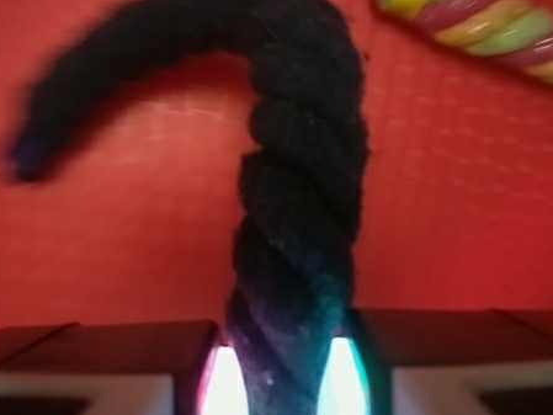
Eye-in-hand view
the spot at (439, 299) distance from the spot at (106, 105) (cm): 13
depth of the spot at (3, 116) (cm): 12
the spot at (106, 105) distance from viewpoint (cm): 12
